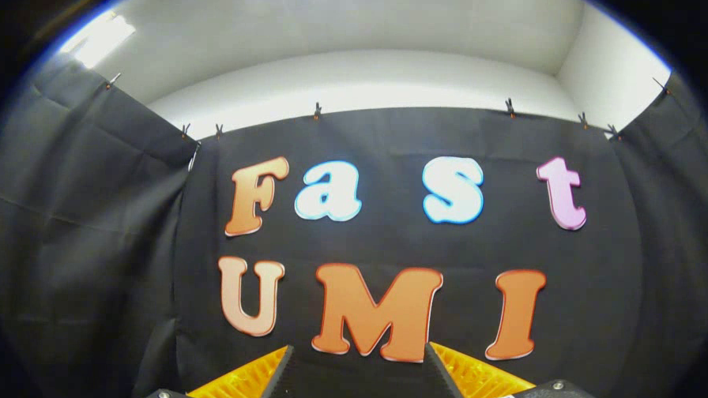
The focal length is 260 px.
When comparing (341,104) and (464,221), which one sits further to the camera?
(341,104)

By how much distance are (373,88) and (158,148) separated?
1.527 meters

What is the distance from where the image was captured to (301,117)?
1.045m

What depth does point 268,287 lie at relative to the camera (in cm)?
71.1

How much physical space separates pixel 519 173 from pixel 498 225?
228mm

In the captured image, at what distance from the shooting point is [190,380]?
60.4 centimetres

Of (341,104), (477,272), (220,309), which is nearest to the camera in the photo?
(477,272)

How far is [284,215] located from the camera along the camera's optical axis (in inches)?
32.17

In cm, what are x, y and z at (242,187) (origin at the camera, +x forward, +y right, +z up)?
(93.1, -42.5, 6.3)

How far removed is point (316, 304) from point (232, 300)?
0.315m

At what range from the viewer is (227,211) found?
0.901m

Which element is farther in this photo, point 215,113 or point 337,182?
point 215,113

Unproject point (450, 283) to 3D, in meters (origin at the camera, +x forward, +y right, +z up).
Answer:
(0.593, 0.249, -0.240)

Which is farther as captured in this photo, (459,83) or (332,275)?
(459,83)

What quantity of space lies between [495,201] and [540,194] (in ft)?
0.562

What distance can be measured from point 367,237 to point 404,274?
0.156m

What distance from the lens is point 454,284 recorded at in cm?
59.0

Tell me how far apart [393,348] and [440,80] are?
207.0cm

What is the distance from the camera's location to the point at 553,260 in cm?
55.0

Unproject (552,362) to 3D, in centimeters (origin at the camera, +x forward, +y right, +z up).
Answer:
(40.4, 55.9, -47.3)

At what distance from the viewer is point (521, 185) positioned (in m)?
0.681

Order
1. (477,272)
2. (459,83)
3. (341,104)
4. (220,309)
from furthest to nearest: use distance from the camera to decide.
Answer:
(459,83), (341,104), (220,309), (477,272)

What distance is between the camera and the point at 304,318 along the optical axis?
2.097 feet
